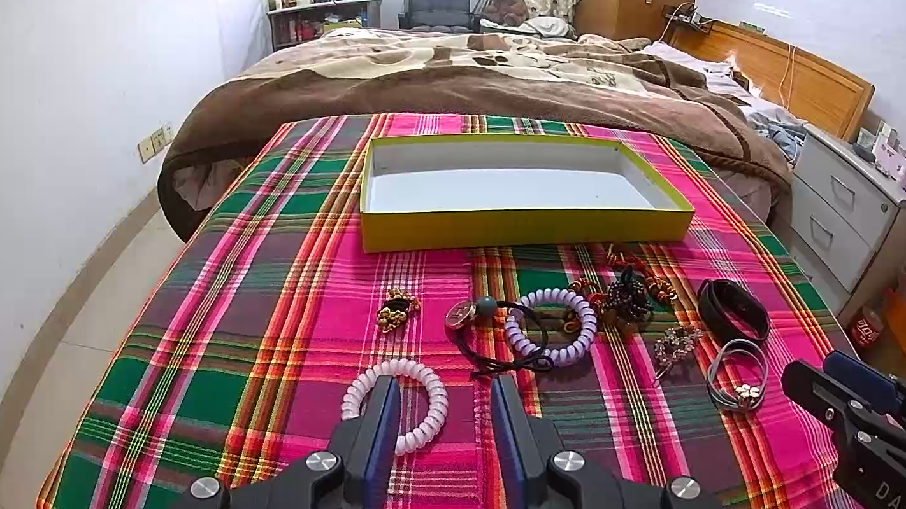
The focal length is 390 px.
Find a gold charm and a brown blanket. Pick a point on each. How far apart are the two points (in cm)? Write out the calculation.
Gold charm: pixel (396, 310), depth ≈ 23.1 cm
Brown blanket: pixel (485, 88), depth ≈ 83.3 cm
Difference in the image plane ≈ 49.1 cm
Depth difference = 83.3 − 23.1 = 60.2 cm
Straight-line distance = √(difference in the image plane² + depth difference²) = √(49.1² + 60.2²) = 77.7 cm
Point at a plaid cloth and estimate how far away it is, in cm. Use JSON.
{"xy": [262, 349], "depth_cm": 21.2}
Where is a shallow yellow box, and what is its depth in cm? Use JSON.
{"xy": [517, 227], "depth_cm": 27.8}
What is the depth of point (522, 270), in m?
0.27
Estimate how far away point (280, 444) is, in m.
0.17
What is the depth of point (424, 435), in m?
0.17
